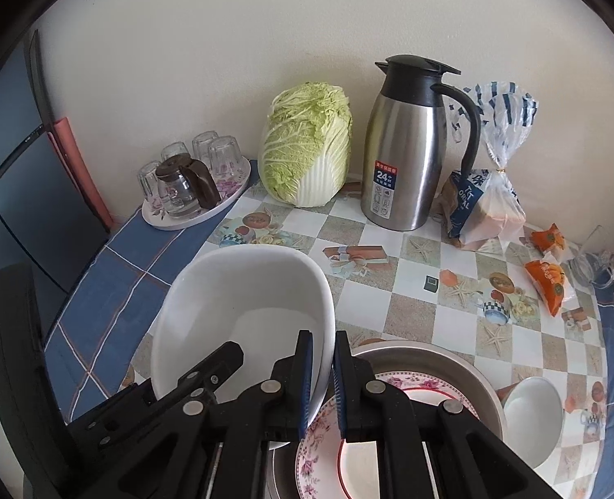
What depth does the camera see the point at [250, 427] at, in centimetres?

The point at [250, 427] lies at roughly 5.5cm from the camera.

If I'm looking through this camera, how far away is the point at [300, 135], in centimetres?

Measured from the camera, the point at [300, 135] is 32.2cm away.

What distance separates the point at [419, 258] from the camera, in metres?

From the lens, the point at [419, 258] is about 0.358m away.

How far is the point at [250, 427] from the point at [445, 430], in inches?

As the crow flies, the point at [250, 427] to the point at [445, 430] is 2.2in.

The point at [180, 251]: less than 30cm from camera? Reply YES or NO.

NO

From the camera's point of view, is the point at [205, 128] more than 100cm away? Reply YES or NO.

NO

